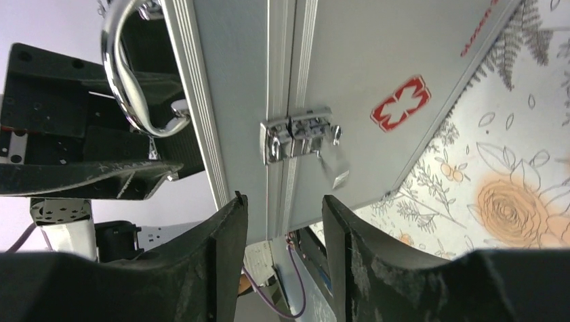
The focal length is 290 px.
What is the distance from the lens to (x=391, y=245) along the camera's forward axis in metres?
0.081

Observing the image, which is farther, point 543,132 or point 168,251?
point 543,132

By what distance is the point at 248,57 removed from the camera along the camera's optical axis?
0.404ft

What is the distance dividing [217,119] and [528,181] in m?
0.169

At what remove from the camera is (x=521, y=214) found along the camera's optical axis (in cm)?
16.5

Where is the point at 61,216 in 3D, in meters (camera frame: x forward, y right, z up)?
(0.341, -0.263, -0.066)

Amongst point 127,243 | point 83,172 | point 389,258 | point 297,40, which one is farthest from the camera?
point 127,243

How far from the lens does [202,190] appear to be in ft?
3.256

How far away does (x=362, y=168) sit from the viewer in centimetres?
20.9

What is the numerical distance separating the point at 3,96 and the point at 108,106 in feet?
0.220

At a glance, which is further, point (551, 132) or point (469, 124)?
point (469, 124)

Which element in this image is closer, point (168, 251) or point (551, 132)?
point (168, 251)

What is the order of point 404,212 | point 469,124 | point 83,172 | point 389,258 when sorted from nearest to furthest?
1. point 389,258
2. point 469,124
3. point 83,172
4. point 404,212

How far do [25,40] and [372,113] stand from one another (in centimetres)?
89.2

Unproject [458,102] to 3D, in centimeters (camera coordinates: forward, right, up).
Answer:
(18.7, 11.2, 3.8)

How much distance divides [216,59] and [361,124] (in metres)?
0.090

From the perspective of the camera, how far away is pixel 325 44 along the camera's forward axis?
12.5cm

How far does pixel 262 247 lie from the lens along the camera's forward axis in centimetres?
121.8

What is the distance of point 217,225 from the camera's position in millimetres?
98

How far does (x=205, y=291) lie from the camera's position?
73 millimetres

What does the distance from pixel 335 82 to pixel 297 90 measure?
0.019m

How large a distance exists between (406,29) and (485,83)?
7.3cm

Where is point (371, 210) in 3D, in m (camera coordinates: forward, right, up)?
(0.328, 0.098, -0.056)
